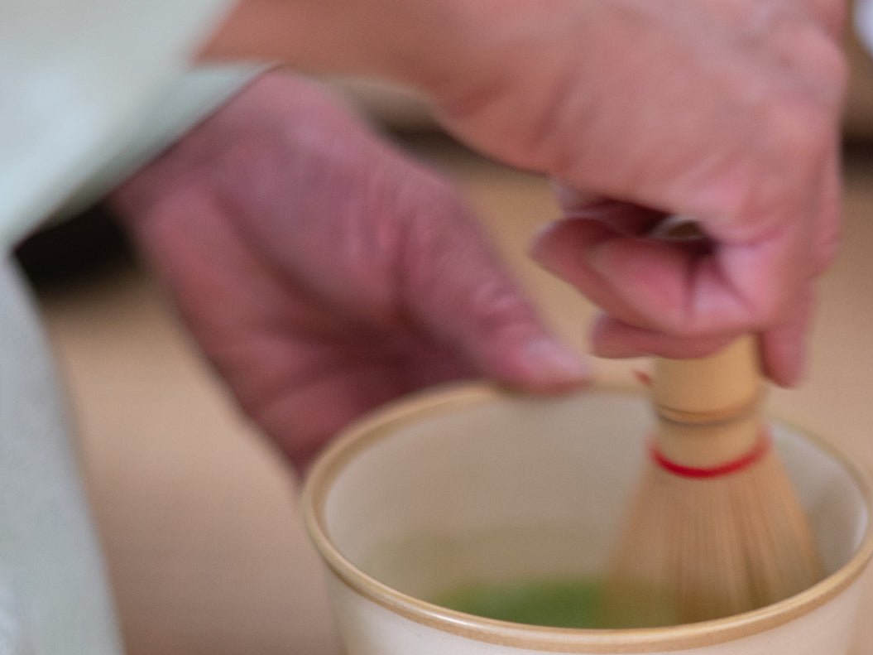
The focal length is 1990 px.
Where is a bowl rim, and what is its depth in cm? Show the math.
Location: (539, 632)
Edge pixels: (301, 499), (851, 583)
Size in the image = √((851 - 301)² + (583 - 499)²) = 556 px
True size ≈ 11.0 cm
Distance from the camera = focal length × true size / size in the image = 1990 × 11.0 / 556 = 39.4 cm
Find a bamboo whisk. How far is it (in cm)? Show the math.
Location: (711, 503)
Edge pixels: (695, 622), (735, 342)
Size in the image = √((735 - 695)² + (622 - 342)²) = 283 px
True size ≈ 6.1 cm
Distance from the camera = focal length × true size / size in the image = 1990 × 6.1 / 283 = 42.9 cm
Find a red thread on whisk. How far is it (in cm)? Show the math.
Location: (717, 469)
Edge pixels: (661, 468), (768, 450)
Size in the image = √((768 - 661)² + (468 - 450)²) = 109 px
True size ≈ 2.4 cm
Distance from the camera = focal length × true size / size in the image = 1990 × 2.4 / 109 = 43.8 cm
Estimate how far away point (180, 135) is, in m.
0.57
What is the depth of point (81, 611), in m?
0.43
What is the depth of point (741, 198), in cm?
36.6
